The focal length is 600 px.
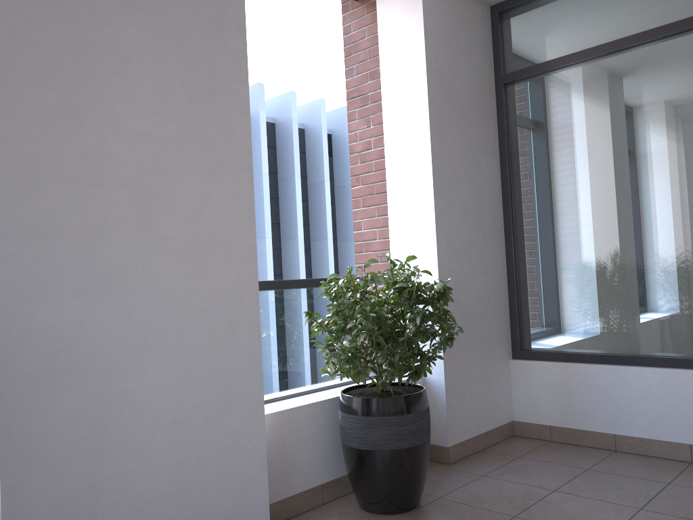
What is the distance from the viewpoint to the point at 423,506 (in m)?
2.83

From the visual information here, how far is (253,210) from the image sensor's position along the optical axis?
2.54 metres

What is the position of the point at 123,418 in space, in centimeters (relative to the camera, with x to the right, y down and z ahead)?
(-77, 55, 208)

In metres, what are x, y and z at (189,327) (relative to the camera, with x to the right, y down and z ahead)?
(-0.60, 0.26, 2.29)

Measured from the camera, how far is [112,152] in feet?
6.92

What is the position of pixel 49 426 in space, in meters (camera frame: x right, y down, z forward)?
(-0.94, 0.53, 1.90)

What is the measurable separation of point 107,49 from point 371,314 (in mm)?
1444

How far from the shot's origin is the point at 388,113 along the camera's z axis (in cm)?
372

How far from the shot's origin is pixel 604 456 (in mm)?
3430

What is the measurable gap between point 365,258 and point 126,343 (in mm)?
1995

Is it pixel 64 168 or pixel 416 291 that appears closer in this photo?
pixel 64 168

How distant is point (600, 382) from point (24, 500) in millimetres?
3044

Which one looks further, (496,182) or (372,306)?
(496,182)

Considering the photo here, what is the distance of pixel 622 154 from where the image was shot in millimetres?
3532

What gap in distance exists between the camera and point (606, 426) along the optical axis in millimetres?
3553

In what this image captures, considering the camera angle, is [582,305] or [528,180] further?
[528,180]

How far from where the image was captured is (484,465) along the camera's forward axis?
11.1 feet

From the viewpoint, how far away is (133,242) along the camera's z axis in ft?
7.04

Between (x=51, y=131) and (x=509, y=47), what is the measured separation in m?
3.09

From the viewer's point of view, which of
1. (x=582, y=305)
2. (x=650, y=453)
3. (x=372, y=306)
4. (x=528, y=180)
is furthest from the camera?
(x=528, y=180)

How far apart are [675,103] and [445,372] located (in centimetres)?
197

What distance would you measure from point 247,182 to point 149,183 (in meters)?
0.45

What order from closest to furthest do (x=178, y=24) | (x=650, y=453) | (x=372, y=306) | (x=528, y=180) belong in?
(x=178, y=24) < (x=372, y=306) < (x=650, y=453) < (x=528, y=180)
